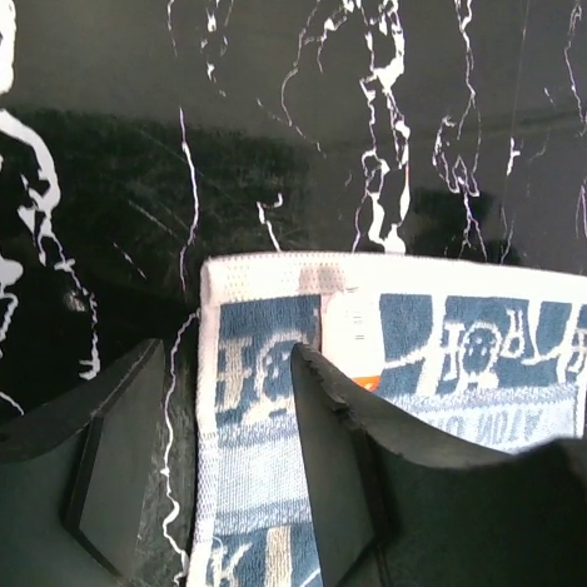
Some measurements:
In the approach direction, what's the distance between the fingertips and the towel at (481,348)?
approximately 4.8 cm

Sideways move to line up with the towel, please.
12.1 cm to the right

